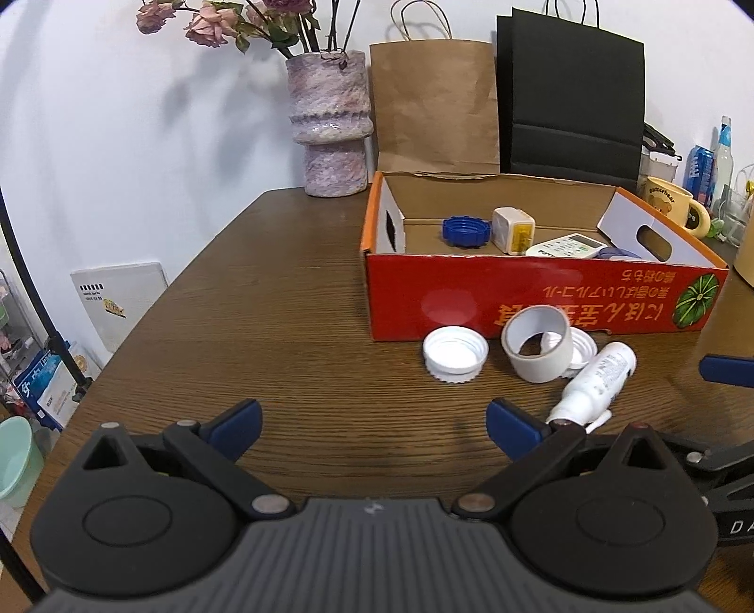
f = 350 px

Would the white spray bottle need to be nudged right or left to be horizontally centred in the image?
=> left
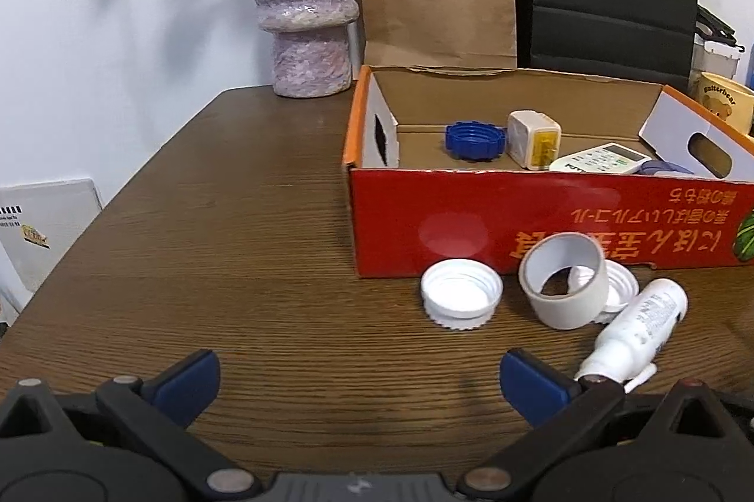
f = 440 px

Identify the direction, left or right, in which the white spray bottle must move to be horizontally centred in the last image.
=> left
